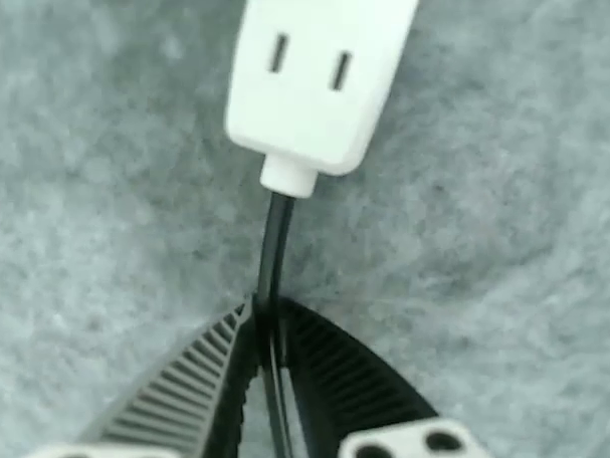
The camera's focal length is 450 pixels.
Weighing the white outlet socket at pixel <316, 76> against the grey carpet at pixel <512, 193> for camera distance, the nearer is the white outlet socket.
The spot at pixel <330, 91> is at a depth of 8.7 centimeters.
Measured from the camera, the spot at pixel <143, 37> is 9.9 centimeters away.
